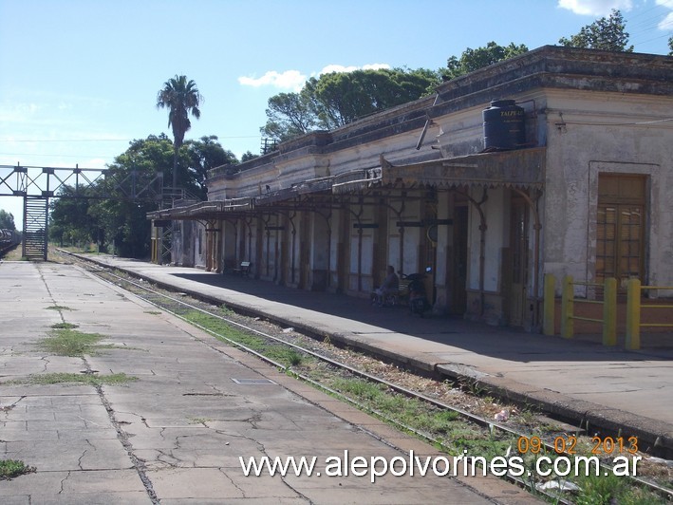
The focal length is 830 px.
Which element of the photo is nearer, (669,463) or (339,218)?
(669,463)

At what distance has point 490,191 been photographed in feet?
60.6

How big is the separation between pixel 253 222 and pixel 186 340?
25136mm

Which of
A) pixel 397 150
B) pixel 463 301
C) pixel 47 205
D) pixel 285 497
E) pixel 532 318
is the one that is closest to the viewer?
pixel 285 497

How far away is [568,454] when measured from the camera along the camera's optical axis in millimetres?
7501

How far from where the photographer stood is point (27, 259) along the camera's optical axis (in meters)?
64.9

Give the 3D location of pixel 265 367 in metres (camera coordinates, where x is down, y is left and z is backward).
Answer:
(1.81, 1.12, -13.09)

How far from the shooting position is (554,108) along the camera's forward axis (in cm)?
1638

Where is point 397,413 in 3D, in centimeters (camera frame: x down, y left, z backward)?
(189, -71, -977)

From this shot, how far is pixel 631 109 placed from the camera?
55.4ft

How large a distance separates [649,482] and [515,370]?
17.1 ft

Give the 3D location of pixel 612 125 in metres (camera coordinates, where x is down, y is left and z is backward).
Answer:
(-2.55, -5.56, -16.78)

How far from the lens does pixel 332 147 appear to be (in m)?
29.8

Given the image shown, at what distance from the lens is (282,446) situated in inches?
298

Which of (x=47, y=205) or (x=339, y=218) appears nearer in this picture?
(x=339, y=218)

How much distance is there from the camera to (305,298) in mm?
27140

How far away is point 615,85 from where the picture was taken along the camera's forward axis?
655 inches

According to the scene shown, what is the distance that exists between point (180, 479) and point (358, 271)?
21.3 m

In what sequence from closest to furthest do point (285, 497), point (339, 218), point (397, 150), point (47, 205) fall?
point (285, 497)
point (397, 150)
point (339, 218)
point (47, 205)

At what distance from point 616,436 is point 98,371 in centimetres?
681

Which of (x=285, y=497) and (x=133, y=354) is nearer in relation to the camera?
(x=285, y=497)

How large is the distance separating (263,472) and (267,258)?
32.2 meters

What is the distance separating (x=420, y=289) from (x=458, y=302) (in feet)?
3.24
